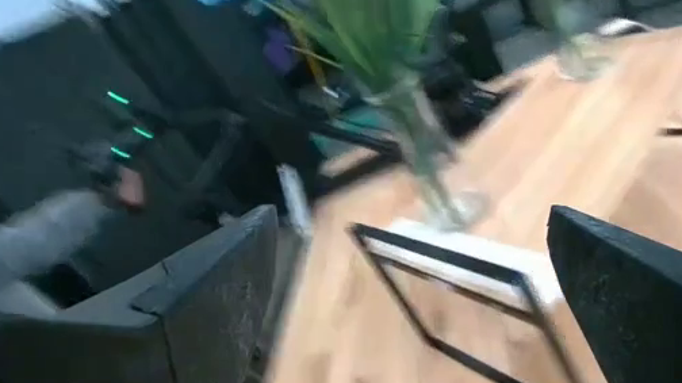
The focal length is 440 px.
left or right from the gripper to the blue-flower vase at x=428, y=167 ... Right
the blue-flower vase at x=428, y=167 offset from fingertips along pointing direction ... 10 in
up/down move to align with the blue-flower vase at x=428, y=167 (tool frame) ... Down: 4 in
